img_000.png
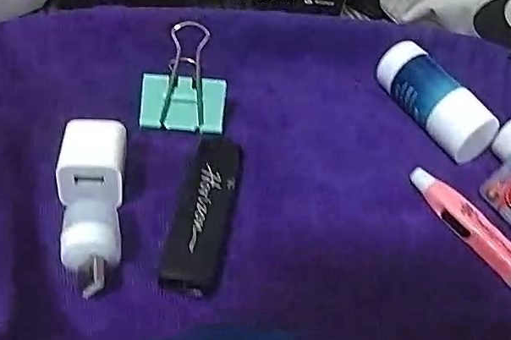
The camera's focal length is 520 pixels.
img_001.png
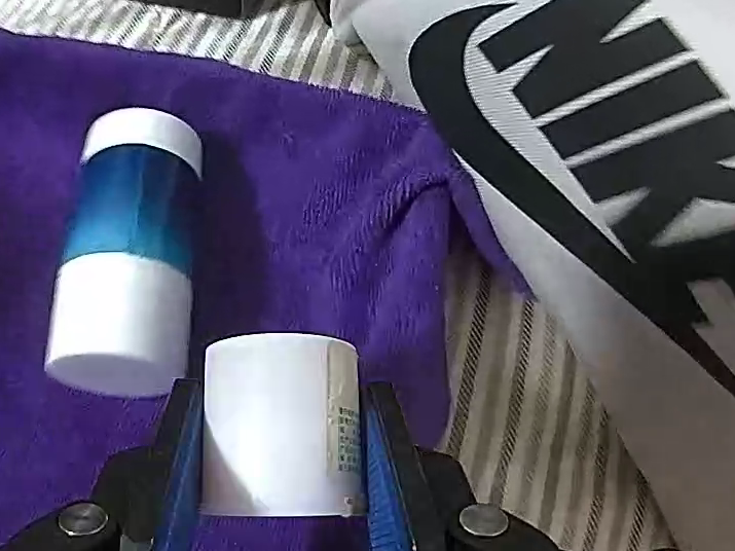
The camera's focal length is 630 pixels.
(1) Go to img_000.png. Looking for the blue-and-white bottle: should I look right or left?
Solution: right
